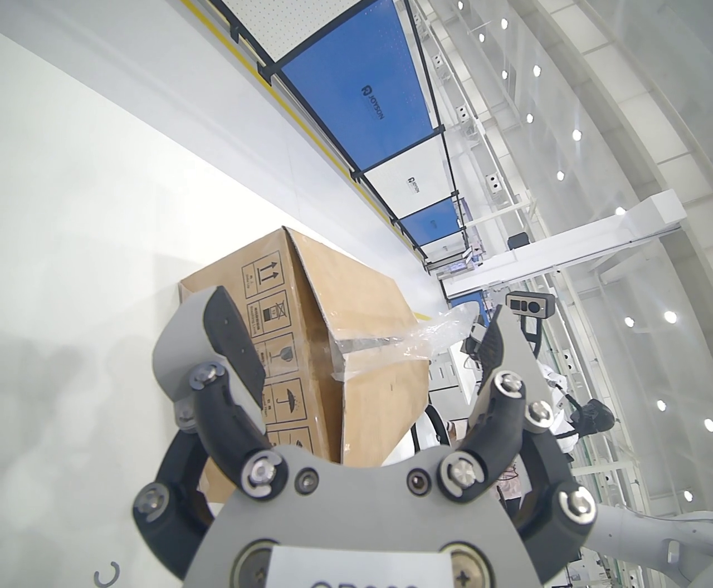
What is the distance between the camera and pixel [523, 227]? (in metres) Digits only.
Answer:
6.01
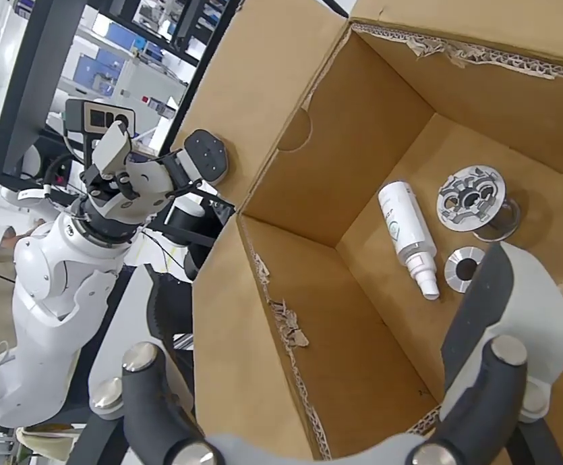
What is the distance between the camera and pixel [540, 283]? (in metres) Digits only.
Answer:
0.07
